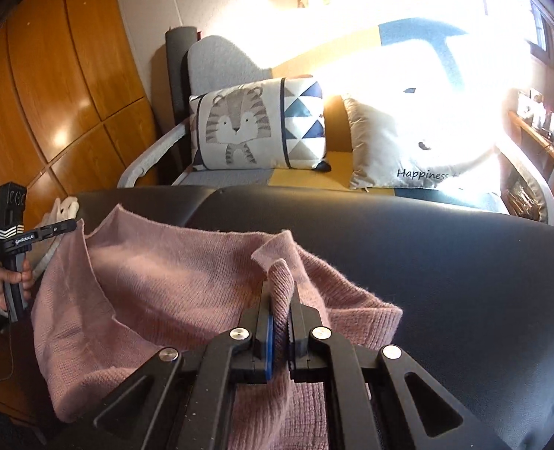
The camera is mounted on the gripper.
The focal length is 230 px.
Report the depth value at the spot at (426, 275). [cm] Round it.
20 cm
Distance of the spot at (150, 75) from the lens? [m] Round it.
0.98 m
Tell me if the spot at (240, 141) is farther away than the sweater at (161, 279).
yes
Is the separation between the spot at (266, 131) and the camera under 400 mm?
no
